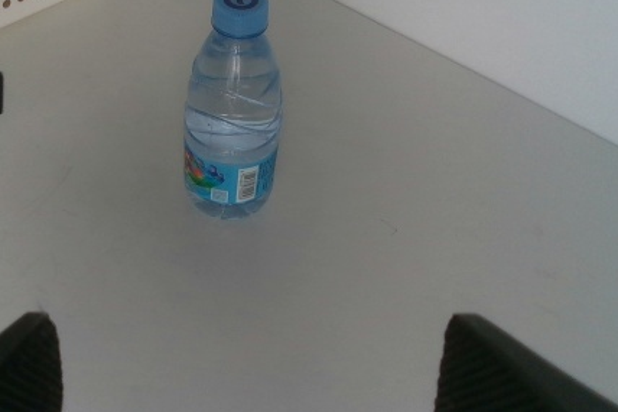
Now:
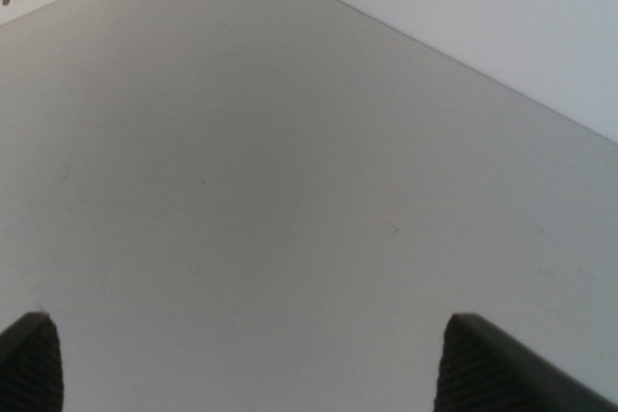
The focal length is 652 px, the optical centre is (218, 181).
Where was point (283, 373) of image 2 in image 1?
[283, 374]
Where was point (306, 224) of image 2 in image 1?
[306, 225]
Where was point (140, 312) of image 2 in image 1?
[140, 313]
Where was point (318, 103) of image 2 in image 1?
[318, 104]
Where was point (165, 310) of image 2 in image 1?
[165, 310]
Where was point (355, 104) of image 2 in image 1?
[355, 105]
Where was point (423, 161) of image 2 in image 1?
[423, 161]
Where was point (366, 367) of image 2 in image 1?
[366, 368]
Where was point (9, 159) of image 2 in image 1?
[9, 161]
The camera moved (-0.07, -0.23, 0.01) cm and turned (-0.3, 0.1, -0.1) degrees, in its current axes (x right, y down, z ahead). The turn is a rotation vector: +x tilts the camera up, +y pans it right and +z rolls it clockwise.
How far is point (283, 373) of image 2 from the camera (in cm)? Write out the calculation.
Match in image 1: (283, 374)
Lens distortion: small
With the camera's turn undone = (283, 374) rotated by (0.3, -0.1, 0.1) degrees = (281, 370)
Shift in y = 370 - 373 = -3 px, too small to triangulate
Depth by eye ~ 40.1 cm
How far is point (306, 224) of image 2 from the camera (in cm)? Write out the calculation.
Match in image 1: (306, 225)
Lens distortion: small
With the camera's turn undone = (306, 225) rotated by (0.3, -0.1, 0.1) degrees = (305, 222)
Shift in y = 222 - 224 = -2 px, too small to triangulate
Depth by eye ~ 48.2 cm
